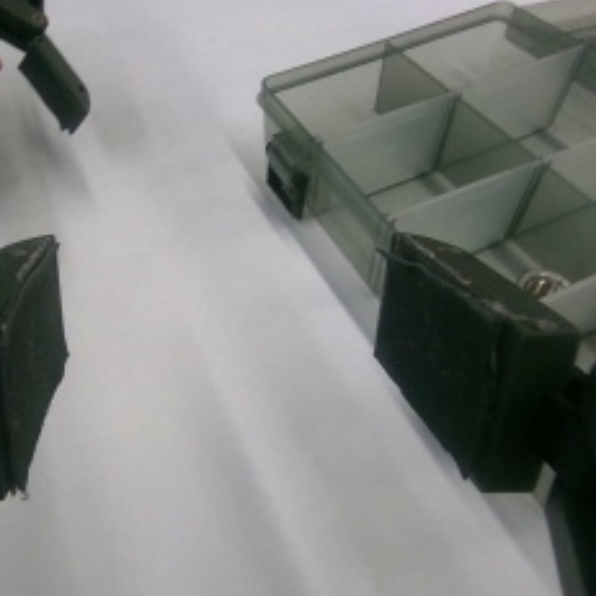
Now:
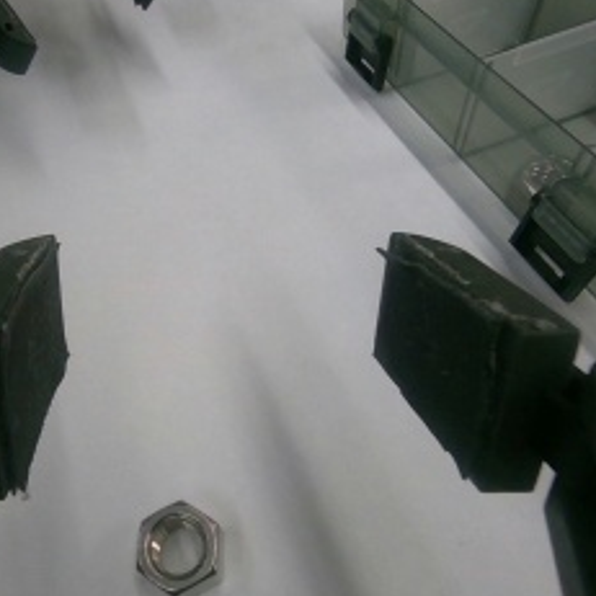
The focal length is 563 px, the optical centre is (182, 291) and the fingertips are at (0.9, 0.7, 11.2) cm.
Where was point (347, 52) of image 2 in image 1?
[268, 177]
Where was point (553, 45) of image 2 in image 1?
[456, 197]
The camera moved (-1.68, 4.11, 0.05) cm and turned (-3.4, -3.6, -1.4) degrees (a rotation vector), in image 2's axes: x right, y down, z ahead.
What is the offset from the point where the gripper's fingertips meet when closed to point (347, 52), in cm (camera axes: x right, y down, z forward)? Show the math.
Match in image 1: (268, 177)
Lens distortion: small
With the camera's turn undone = (268, 177) rotated by (3.4, 3.6, 1.4) degrees = (309, 143)
Shift in y = 143 - 52 = 91 px
Pixels from centre = 143 - 291 = -148 px
Depth = (focal length × move down - pixels from centre × move ahead) / shift = (563 × 4.11 - (-148) × 0.05) / 91 = (2313.93 - (-7.4)) / 91 = 2321.33 / 91 = 25.5 cm
Right of the camera = (x - centre x) × depth / focal length = (347 - 182) × 25.5 / 563 = 7.5 cm
Down from the camera = (y - centre y) × depth / focal length = (52 - 291) × 25.5 / 563 = -10.8 cm
Offset = (right, down, depth) - fingertips = (7.5, -10.8, 25.5) - (0.9, 0.7, 11.2) = (6.6, -11.5, 14.3) cm
Would closing now pinch that exact spot? no
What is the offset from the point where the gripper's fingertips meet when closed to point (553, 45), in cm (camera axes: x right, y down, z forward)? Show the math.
Match in image 1: (456, 197)
Lens distortion: small
With the camera's turn undone = (456, 197) rotated by (3.4, 3.6, 1.4) degrees = (508, 166)
Shift in y = 166 - 45 = 121 px
Pixels from centre = 166 - 291 = -125 px
Depth = (focal length × move down - pixels from centre × move ahead) / shift = (563 × 4.11 - (-125) × 0.05) / 121 = (2313.93 - (-6.25)) / 121 = 2320.18 / 121 = 19.2 cm
Right of the camera ≈ 12.8 cm
Down from the camera ≈ -8.5 cm
Offset = (right, down, depth) - fingertips = (12.8, -8.5, 19.2) - (0.9, 0.7, 11.2) = (11.9, -9.2, 8.0) cm
Would closing now pinch that exact spot? no
